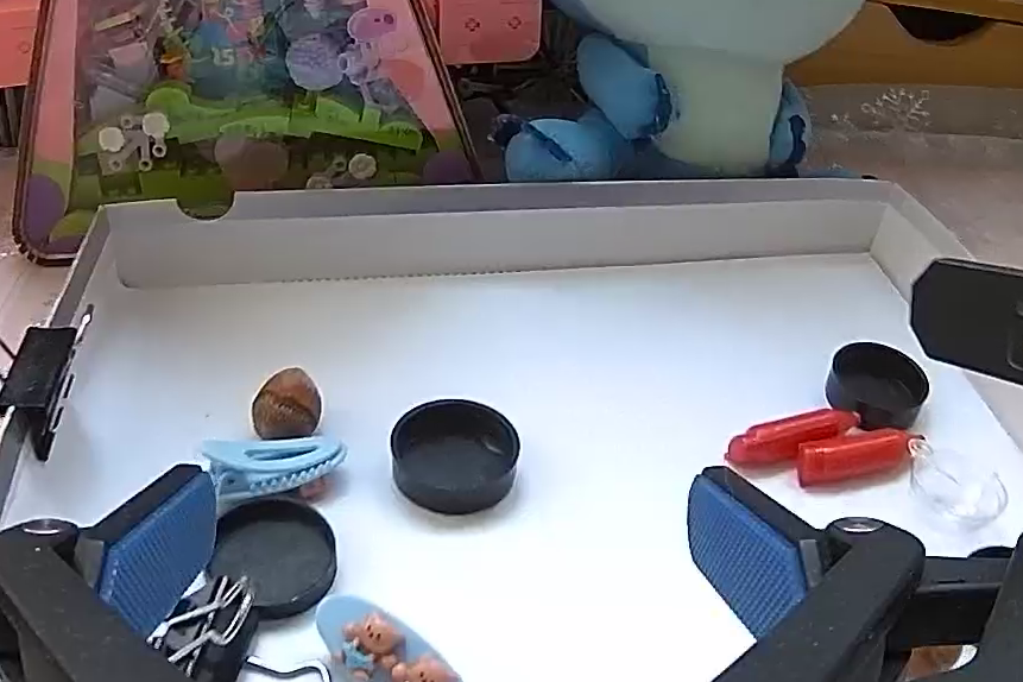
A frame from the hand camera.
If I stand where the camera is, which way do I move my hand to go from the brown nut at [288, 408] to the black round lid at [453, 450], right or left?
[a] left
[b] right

b

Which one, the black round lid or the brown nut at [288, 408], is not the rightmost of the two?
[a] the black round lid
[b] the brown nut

b

